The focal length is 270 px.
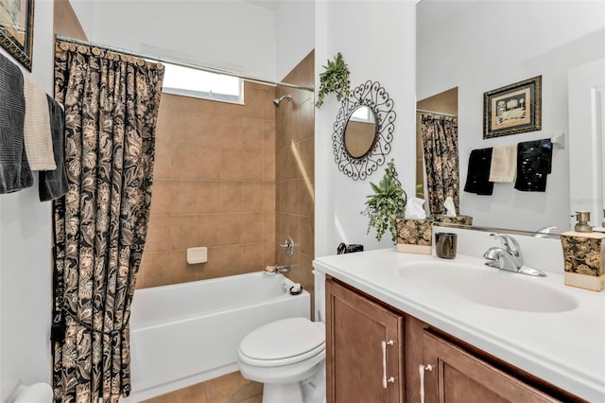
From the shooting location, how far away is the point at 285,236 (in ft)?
8.43

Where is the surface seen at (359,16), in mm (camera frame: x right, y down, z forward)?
(343, -1108, 1604)

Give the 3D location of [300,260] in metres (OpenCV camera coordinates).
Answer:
(-0.02, 0.50, 2.28)

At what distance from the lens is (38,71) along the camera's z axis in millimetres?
1122

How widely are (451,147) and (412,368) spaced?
2.98 ft

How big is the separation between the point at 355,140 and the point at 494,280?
103 centimetres

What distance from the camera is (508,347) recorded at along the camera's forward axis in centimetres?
48

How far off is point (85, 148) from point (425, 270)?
1692 mm

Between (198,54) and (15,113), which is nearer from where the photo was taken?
(15,113)

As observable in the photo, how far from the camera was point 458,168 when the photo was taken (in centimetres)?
114

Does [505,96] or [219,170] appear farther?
[219,170]

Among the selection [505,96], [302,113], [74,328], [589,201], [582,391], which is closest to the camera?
[582,391]

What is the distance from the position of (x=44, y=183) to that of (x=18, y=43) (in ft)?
1.62

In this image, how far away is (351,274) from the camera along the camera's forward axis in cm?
89

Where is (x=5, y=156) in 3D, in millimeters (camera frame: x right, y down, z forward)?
(-816, -123, 734)

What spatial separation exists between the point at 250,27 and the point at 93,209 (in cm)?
223

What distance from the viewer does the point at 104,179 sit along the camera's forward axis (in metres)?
1.40

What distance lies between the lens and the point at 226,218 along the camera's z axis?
259cm

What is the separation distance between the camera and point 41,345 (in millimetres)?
1191

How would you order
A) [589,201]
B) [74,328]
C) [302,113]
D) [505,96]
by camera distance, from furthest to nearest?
[302,113] > [74,328] > [505,96] > [589,201]

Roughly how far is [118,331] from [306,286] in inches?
50.2

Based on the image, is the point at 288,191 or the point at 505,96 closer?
the point at 505,96

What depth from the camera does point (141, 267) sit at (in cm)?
228
